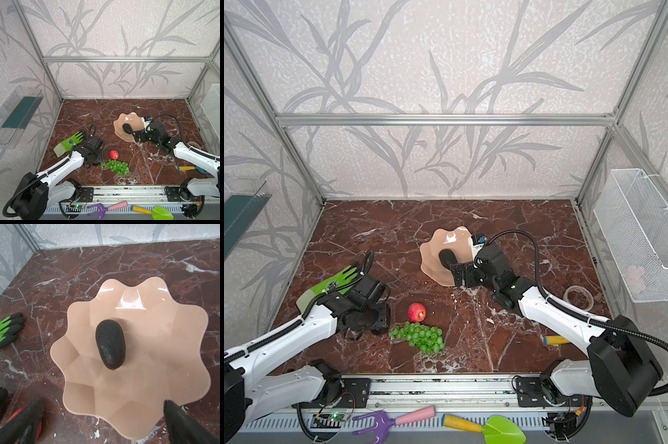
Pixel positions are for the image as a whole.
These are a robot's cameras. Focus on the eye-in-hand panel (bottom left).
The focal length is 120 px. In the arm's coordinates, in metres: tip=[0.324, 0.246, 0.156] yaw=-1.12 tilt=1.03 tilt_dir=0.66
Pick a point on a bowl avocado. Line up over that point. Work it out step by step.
Bowl avocado: pixel (110, 346)
Spot straight below the gripper: (122, 408)
Offset right in the image ≈ -0.009 m
Offset up in the image ≈ 0.089 m
Image right, in the arm's axes = (cos(yaw), sin(yaw)) = (cos(-1.12), sin(-1.12)) = (0.436, -0.900)
Image up, in the arm's axes = (-sin(yaw), cos(yaw)) = (0.900, 0.436)
Move = offset right × image right + offset up × image up = -0.009 × (0.436, -0.900) + 0.089 × (0.900, 0.436) = (0.076, 0.047) m
Goal = tip + move = (0.324, 0.246) + (0.076, 0.047) = (0.400, 0.293) m
Distance to move = √(0.076² + 0.047²) = 0.089 m
Lined up before the move (within 0.02 m)? 0.089 ≥ 0.02, so no
